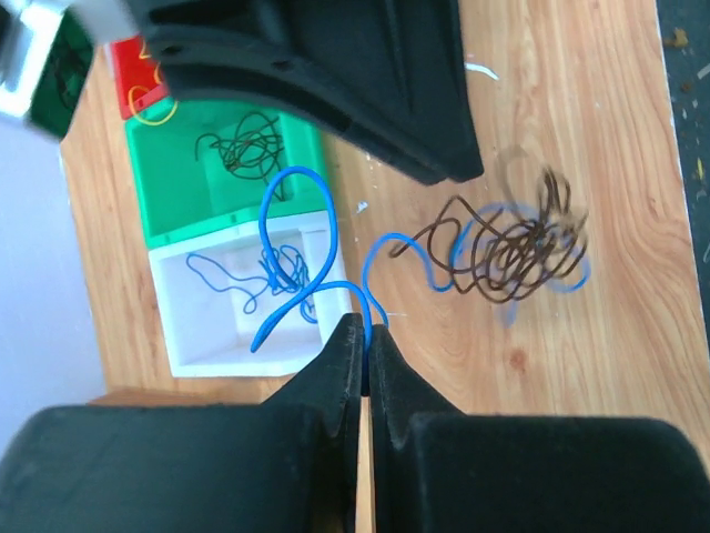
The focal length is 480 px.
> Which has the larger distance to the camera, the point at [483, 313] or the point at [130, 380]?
point at [130, 380]
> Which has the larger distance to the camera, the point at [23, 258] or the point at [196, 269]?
point at [23, 258]
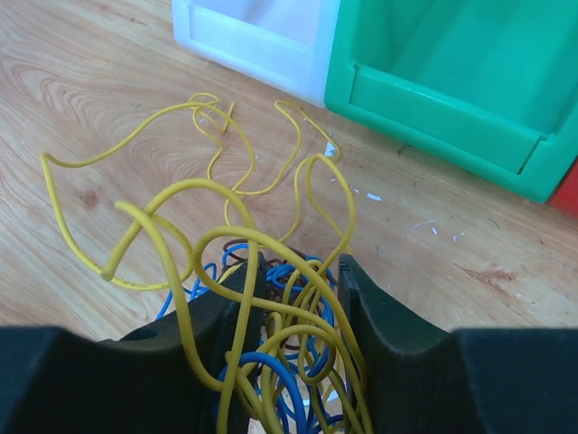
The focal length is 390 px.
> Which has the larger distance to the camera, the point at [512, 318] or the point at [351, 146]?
point at [351, 146]
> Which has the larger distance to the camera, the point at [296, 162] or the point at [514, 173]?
point at [296, 162]
